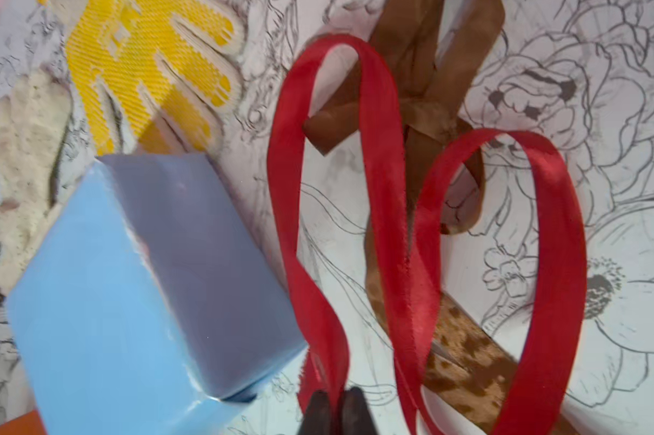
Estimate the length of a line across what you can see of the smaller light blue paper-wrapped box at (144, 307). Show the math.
Real size ~ 14.7 cm
Edge pixels: (28, 376), (254, 244)
Size in pixels = sqrt((254 - 28)**2 + (376 - 244)**2) = 262 px
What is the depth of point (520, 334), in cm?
17.1
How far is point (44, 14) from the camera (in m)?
0.344
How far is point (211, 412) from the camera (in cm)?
16.1
